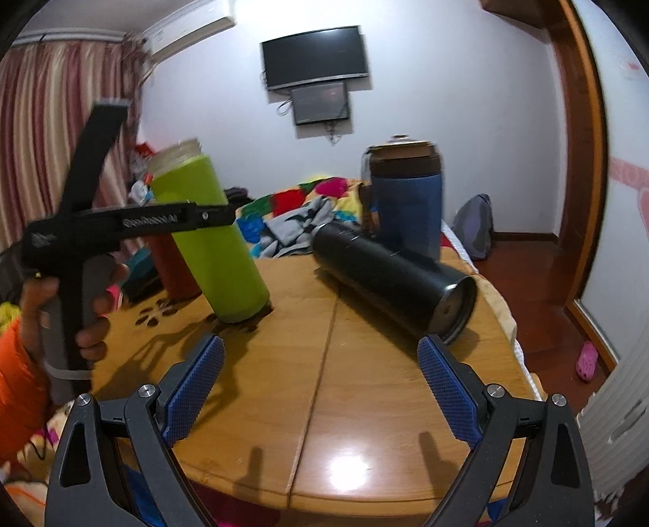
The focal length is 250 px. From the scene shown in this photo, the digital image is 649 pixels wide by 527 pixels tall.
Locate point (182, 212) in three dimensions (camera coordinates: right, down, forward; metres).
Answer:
(-0.091, -0.033, 0.145)

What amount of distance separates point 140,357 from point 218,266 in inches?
5.47

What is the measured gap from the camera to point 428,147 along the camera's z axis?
210 mm

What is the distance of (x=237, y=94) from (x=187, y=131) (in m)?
0.57

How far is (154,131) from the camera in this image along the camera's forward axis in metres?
1.77

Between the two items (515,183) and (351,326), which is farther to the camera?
(515,183)

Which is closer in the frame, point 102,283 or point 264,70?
point 102,283

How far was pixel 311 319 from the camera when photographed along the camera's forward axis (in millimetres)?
242

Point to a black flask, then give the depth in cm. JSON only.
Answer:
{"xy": [391, 276], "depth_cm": 19.7}

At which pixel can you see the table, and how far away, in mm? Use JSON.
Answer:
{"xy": [366, 449], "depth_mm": 119}

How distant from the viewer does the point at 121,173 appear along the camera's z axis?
61.74 inches

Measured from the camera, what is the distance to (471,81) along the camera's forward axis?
4.212 ft

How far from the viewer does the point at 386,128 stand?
5.249ft

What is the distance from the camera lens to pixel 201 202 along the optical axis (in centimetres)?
19.4

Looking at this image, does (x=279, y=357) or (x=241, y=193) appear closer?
(x=279, y=357)

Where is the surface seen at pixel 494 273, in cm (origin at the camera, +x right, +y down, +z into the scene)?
(112.3, 5.9, 141.3)

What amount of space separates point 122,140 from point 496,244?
10.985ft

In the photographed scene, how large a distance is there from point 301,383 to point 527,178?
228.5cm

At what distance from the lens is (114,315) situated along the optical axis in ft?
0.96

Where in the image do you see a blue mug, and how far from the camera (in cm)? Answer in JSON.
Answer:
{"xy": [407, 206], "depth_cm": 23.8}
